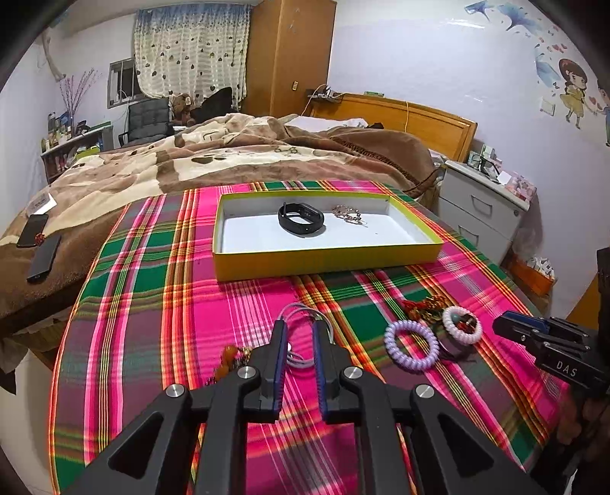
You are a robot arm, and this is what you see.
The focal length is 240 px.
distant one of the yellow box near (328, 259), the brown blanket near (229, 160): the brown blanket
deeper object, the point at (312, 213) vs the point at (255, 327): the point at (312, 213)
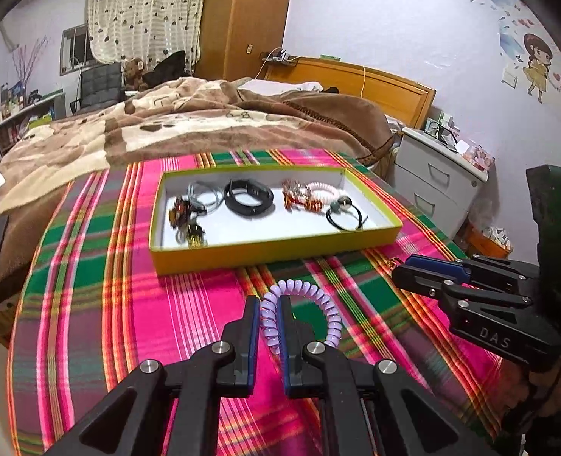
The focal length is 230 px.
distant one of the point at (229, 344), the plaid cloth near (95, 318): the plaid cloth near (95, 318)
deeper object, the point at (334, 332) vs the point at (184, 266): the point at (184, 266)
